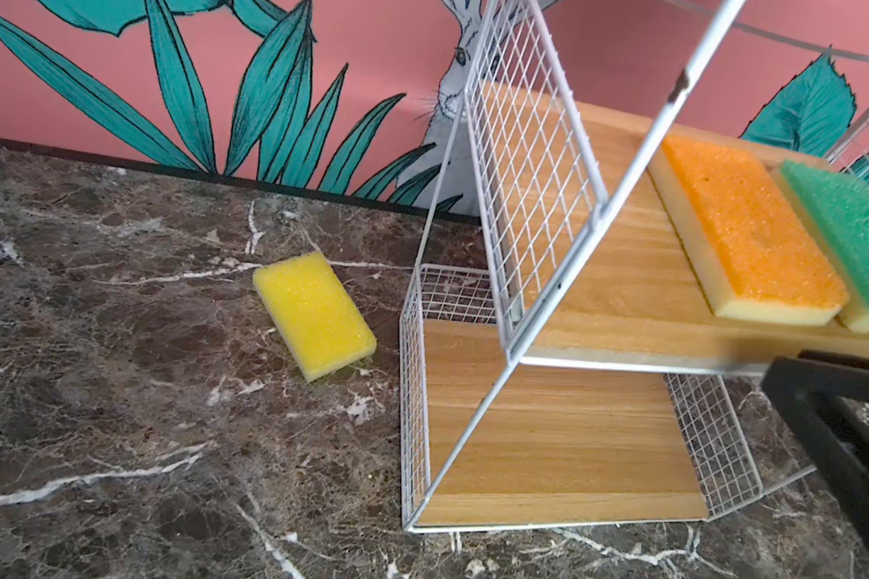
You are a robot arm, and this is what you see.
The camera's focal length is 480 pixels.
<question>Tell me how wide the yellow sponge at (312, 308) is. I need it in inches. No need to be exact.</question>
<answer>3 inches.</answer>
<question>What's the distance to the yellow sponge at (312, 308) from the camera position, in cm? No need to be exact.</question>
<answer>45 centimeters.</answer>
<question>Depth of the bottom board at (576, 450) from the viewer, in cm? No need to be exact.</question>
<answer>46 centimeters.</answer>
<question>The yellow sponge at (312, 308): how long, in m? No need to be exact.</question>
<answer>0.12 meters.</answer>
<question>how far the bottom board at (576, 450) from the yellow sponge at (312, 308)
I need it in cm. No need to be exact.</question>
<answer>28 centimeters.</answer>
